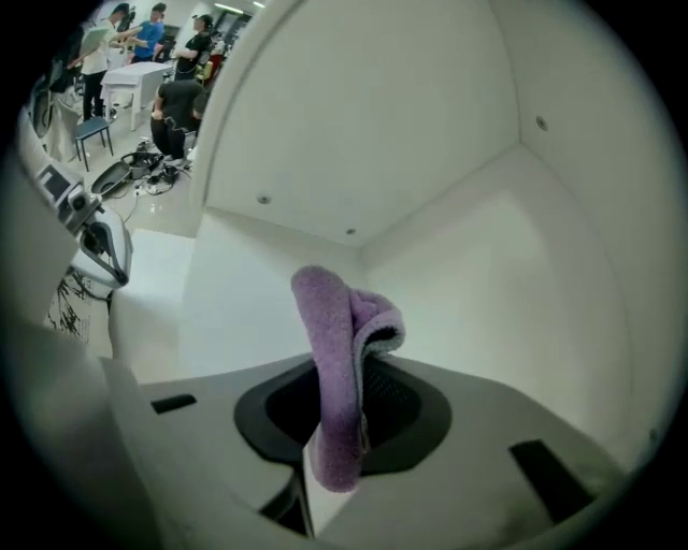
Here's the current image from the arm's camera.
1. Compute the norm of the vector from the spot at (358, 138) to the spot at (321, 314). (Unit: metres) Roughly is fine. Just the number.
0.14
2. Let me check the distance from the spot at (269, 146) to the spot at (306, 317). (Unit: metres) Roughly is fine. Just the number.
0.14
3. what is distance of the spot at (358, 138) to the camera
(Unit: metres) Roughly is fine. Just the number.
0.12
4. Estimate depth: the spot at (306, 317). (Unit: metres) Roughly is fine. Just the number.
0.09
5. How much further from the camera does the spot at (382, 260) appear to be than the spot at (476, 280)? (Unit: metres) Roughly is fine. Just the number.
0.10
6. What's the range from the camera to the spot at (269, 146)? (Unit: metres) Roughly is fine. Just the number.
0.11
